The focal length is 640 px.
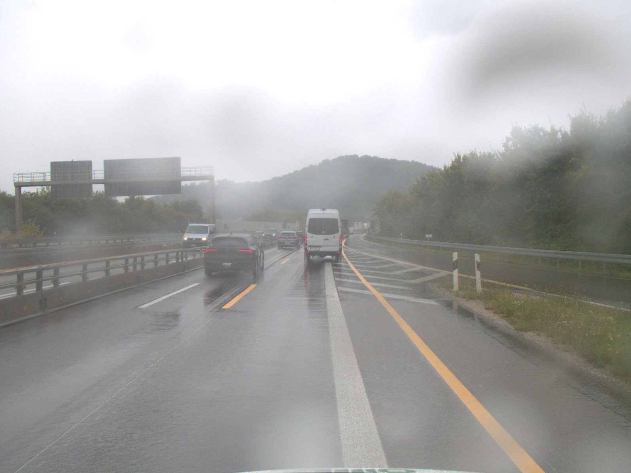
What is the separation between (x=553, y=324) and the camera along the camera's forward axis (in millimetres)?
10112

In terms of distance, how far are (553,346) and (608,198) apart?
25.2 metres

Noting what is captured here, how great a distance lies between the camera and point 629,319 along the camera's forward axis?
10580 millimetres

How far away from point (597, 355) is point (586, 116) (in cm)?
3154

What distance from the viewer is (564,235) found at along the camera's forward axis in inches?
1388

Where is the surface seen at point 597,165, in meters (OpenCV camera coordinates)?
(15.20, -3.65, 33.94)

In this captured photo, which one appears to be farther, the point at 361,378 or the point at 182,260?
the point at 182,260

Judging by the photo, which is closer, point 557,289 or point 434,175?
point 557,289

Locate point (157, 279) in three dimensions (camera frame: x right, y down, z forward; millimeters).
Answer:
(-4896, 1271, 19940)

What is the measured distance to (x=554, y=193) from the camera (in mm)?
37295

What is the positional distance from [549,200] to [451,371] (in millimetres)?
34439

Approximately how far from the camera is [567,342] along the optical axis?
29.4 ft

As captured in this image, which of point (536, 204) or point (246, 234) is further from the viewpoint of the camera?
point (536, 204)

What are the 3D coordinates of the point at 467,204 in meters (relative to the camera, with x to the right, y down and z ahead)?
(13.08, -2.61, 54.40)

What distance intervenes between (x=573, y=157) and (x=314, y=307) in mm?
16688

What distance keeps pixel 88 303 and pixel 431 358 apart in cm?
872

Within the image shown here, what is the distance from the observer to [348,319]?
11.3 m

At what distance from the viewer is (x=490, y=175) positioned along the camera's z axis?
46171 mm

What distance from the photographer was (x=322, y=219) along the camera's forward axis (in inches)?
1268

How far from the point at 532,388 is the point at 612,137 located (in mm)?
29954

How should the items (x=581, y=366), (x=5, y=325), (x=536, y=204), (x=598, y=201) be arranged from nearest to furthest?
(x=581, y=366)
(x=5, y=325)
(x=598, y=201)
(x=536, y=204)

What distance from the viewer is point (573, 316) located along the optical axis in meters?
10.3

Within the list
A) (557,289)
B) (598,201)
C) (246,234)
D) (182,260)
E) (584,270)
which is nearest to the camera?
(557,289)
